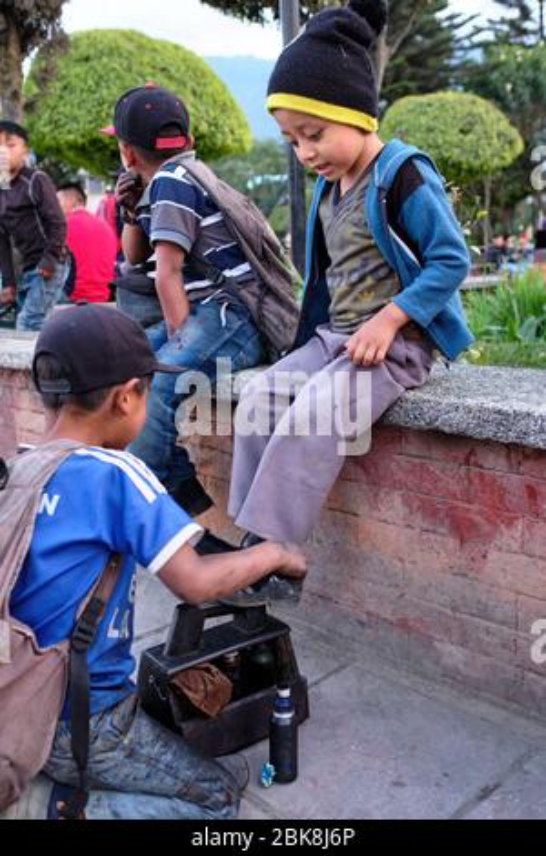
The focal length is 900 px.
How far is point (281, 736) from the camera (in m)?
2.30
